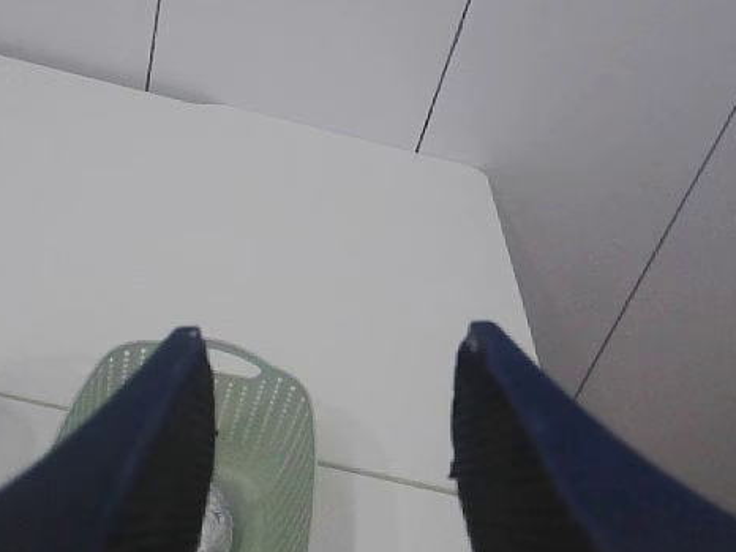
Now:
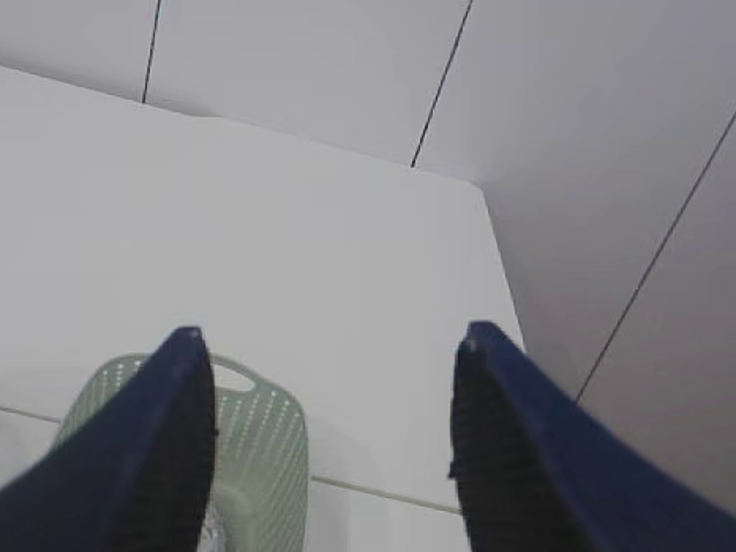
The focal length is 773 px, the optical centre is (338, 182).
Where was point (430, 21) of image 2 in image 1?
[433, 5]
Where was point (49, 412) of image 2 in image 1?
[57, 399]
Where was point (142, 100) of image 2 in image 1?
[145, 87]
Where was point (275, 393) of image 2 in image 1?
[281, 379]
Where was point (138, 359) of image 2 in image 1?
[143, 348]
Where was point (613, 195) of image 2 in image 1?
[619, 178]
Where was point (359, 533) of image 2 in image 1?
[366, 517]
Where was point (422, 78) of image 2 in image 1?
[426, 63]
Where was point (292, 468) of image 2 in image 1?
[299, 453]
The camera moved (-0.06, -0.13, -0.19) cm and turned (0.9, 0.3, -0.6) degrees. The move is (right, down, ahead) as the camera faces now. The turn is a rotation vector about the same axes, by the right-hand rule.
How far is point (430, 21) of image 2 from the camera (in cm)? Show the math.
In image 1: (433, 5)
Lens distortion: small
Without the rotation = (433, 5) rotated by (-0.9, -0.3, 0.6) degrees = (430, 19)
Parallax in y = 19 - 21 = -2 px, too small to triangulate
Depth by eye ≈ 100.1 cm
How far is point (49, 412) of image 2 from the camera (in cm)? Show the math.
In image 1: (57, 399)
Lens distortion: small
Without the rotation = (57, 399) rotated by (-0.9, -0.3, 0.6) degrees = (49, 410)
Parallax in y = 410 - 412 = -2 px, too small to triangulate
Depth by eye ≈ 59.5 cm
